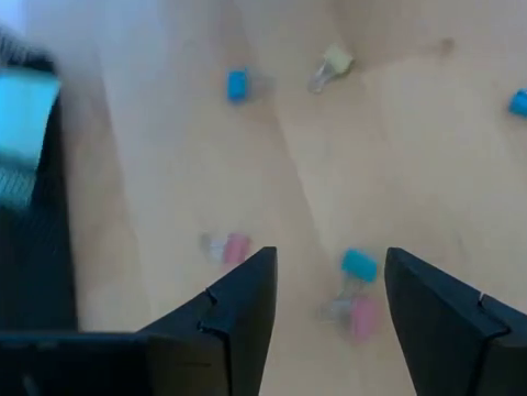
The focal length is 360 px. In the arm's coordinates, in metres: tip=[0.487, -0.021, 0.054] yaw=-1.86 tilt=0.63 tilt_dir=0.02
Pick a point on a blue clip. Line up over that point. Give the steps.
Blue clip: at (358, 264)
Going straight down, the gripper lands at: (348, 272)
Offset right in the picture ~ 0.005 m
Offset up in the picture ~ 0.004 m
Picture right, in the arm's axes = (cos(yaw), sin(yaw)) = (cos(-1.86), sin(-1.86)) = (-0.285, -0.958)
Picture up, in the arm's axes = (-sin(yaw), cos(yaw)) = (0.958, -0.285)
Move = offset right * picture right + offset up * picture up = 0.005 * (-0.285, -0.958) + 0.004 * (0.958, -0.285) = (0.002, -0.006) m
New position = tip + move = (0.487, -0.021) + (0.002, -0.006) = (0.489, -0.027) m
Distance to move = sqrt(0.002**2 + (-0.006)**2) = 0.006 m
Lined up to begin with (within 0.02 m)? 0.006 < 0.02, so yes
